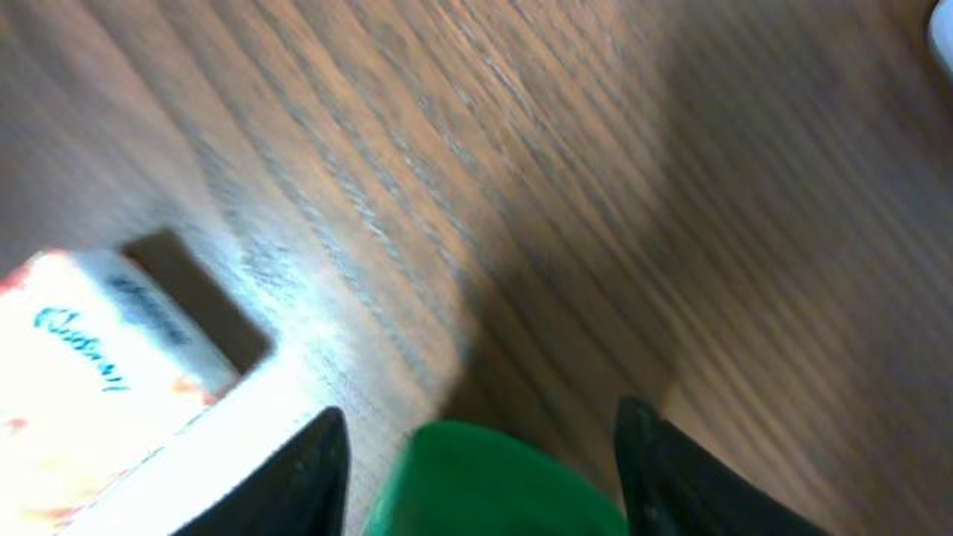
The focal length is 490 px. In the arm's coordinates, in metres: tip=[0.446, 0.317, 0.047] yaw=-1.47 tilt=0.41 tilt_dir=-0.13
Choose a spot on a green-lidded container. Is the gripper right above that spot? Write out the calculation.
Green-lidded container: pixel (474, 484)
Going straight down, the gripper lands at: (454, 373)
Offset right in the picture ≈ 0.006 m
Offset up in the picture ≈ -0.031 m
Picture right, in the arm's axes = (cos(yaw), sin(yaw)) = (cos(-1.47), sin(-1.47)) = (0.101, -0.995)
Picture up, in the arm's axes = (-sin(yaw), cos(yaw)) = (0.995, 0.101)
Move = offset right × picture right + offset up × picture up = 0.006 × (0.101, -0.995) + (-0.031) × (0.995, 0.101) = (-0.030, -0.009) m
Target = tip + move = (0.446, 0.317) + (-0.030, -0.009) = (0.416, 0.308) m
Length of the move = √((-0.030)² + (-0.009)²) = 0.031 m
Lined up (within 0.02 m)? 0.031 ≥ 0.02, so no
